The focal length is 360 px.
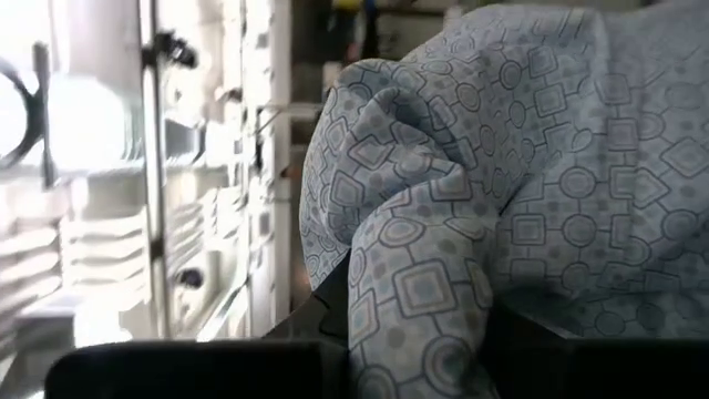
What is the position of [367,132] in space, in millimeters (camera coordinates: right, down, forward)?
(2, -18, 90)

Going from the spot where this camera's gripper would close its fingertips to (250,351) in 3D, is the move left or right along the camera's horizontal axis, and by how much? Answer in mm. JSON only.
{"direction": "left", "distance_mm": 21}

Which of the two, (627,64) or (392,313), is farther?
(627,64)

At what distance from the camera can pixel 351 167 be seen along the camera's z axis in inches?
3.54

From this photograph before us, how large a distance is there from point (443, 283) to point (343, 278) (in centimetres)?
2.8

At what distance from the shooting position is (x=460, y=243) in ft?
0.231

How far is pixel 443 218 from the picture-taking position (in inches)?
2.96

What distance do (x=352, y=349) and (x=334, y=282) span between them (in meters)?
0.026

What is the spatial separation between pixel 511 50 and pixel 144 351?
0.123m

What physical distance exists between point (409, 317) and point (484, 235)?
1.03 inches

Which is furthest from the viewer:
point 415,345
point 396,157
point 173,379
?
point 396,157

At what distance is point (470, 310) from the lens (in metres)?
0.063

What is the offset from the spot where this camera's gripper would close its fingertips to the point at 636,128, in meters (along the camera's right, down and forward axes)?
(0.083, -0.044, 0.009)

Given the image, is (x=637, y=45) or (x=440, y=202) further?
(x=637, y=45)

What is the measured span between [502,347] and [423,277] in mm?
17

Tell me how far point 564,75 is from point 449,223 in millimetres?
80

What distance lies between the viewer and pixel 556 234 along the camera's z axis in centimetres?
10.8

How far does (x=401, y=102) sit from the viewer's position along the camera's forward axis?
9.3cm

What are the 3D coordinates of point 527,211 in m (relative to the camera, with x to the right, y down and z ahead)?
(0.052, 0.002, 0.110)

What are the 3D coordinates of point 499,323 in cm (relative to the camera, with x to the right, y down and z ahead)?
(2.5, 2.1, 6.4)

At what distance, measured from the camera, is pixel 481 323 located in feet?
0.203

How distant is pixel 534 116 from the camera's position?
11.5cm

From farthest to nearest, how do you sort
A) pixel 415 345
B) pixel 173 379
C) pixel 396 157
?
1. pixel 396 157
2. pixel 415 345
3. pixel 173 379

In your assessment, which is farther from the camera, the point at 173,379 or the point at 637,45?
the point at 637,45

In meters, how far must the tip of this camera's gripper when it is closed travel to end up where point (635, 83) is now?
0.103

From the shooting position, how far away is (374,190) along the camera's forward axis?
86 mm
